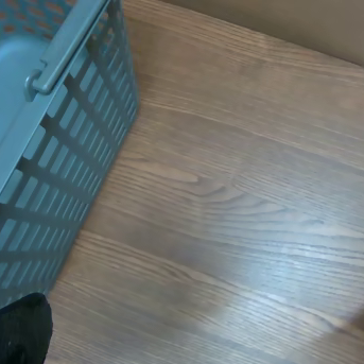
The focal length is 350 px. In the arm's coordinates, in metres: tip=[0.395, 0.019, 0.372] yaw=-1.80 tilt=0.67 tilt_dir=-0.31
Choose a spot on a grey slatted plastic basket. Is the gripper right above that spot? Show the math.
Grey slatted plastic basket: at (4, 139)
Going straight down, the gripper lands at: (207, 277)
Error right in the image ~ -0.131 m
Error up in the image ~ 0.089 m
Image right, in the arm's axes = (cos(yaw), sin(yaw)) = (cos(-1.80), sin(-1.80)) = (-0.227, -0.974)
Image up, in the arm's axes = (-sin(yaw), cos(yaw)) = (0.974, -0.227)
Move = error right * image right + error up * image up = -0.131 * (-0.227, -0.974) + 0.089 * (0.974, -0.227) = (0.116, 0.107) m
New position = tip + move = (0.395, 0.019) + (0.116, 0.107) = (0.511, 0.126) m
Length of the move = sqrt(0.116**2 + 0.107**2) = 0.158 m
Lined up (within 0.02 m)? 0.158 >= 0.02, so no
